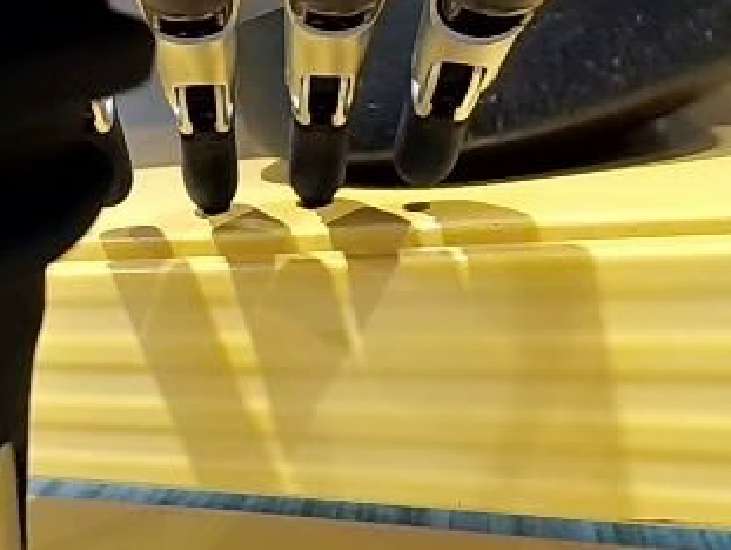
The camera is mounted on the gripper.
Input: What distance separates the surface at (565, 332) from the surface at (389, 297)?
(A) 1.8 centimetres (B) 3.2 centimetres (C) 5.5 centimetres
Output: B
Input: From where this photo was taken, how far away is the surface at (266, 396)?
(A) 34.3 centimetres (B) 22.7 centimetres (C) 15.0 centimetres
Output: C
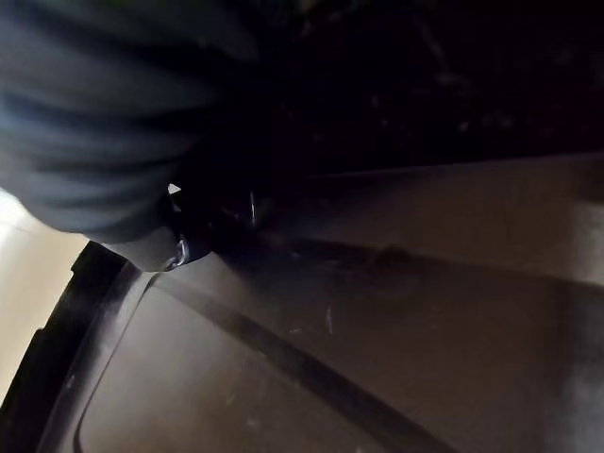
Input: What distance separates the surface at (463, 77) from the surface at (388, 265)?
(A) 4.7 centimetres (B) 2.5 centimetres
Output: A
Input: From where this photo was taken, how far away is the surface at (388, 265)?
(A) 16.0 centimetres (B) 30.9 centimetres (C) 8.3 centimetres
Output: C
